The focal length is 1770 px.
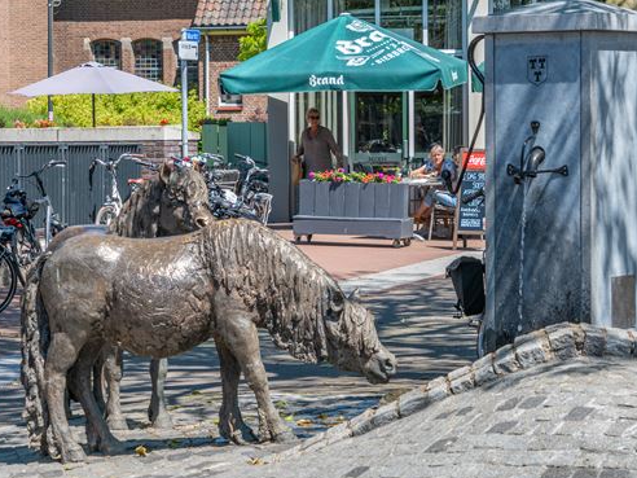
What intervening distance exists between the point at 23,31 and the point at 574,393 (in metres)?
51.8

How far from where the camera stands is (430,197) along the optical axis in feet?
84.9

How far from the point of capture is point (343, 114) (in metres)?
30.6

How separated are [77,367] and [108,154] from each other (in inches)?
659

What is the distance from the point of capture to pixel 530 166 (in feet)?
31.7

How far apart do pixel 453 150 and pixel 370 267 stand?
8830 mm

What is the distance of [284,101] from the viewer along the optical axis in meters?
30.0

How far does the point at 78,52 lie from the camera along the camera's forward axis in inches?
2324

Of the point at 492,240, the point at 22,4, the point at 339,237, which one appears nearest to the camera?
the point at 492,240

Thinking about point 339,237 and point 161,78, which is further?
point 161,78

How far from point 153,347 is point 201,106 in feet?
139

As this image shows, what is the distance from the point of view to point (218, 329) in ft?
30.0

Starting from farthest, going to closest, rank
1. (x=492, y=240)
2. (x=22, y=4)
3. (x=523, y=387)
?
1. (x=22, y=4)
2. (x=492, y=240)
3. (x=523, y=387)

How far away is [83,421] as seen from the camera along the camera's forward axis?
1065cm

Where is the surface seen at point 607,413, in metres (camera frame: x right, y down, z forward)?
(1.21, 0.73, 7.40)

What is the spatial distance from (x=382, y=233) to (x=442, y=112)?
21.1 feet

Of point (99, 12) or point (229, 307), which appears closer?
point (229, 307)

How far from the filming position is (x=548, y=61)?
9.72m

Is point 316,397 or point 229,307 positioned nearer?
point 229,307

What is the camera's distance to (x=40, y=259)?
371 inches

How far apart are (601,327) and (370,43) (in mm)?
17140

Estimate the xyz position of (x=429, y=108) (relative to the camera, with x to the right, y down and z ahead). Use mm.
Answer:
(1928, -2277, 30775)

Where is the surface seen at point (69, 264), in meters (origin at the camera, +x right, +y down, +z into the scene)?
(-1.30, 0.13, 9.17)
